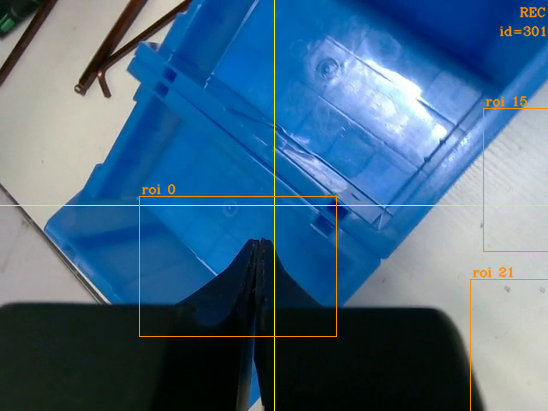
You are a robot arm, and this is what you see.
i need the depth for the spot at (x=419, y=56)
I'd estimate 10.2 inches.
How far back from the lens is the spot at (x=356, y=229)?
About 7.1 inches.
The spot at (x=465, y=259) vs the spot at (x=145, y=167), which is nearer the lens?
The spot at (x=465, y=259) is closer.
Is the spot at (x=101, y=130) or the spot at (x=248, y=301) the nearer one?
The spot at (x=248, y=301).
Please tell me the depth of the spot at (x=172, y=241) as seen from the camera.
Estimated at 13.2 inches.
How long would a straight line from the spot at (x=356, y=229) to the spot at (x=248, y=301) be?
They're about 4.4 inches apart.
